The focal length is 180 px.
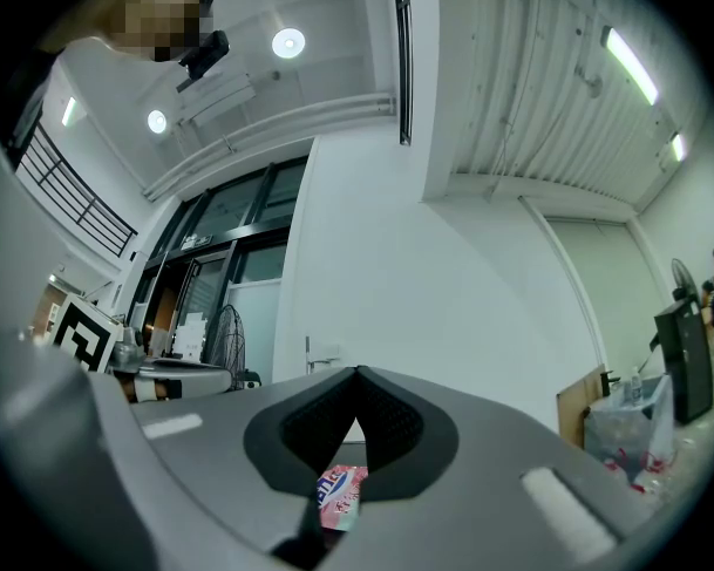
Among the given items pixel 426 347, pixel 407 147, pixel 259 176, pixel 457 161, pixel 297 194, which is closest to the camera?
pixel 426 347

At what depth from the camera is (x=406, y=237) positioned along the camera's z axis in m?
1.246

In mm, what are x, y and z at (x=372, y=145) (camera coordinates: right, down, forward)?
(199, -1872, 2009)

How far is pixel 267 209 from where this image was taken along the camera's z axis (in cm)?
234.0

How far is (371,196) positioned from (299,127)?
8.024 feet

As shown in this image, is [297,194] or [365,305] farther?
[297,194]

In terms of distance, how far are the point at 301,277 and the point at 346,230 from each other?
499mm

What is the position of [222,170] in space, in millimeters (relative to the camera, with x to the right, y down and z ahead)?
(-2651, -2239, 2617)

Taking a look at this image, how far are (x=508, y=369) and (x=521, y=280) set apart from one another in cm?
63.1

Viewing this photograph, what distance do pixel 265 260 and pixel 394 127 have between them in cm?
289.4

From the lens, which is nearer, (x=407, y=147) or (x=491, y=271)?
(x=491, y=271)

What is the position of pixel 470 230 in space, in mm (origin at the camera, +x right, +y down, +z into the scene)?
(889, -431, 1212)

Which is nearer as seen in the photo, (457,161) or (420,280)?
(420,280)

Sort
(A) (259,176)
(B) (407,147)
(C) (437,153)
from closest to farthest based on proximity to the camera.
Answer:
(C) (437,153) → (B) (407,147) → (A) (259,176)

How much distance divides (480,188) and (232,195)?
3833 millimetres

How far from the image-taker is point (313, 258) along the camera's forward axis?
1.265m

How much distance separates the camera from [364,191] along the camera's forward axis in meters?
1.545

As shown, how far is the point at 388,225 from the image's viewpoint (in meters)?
1.315

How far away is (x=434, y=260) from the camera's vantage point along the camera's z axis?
1.133 m

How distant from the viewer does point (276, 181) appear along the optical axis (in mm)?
2682

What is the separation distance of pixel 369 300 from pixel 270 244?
150.3cm

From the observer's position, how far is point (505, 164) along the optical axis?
1.213 meters

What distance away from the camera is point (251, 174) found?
9.232 feet
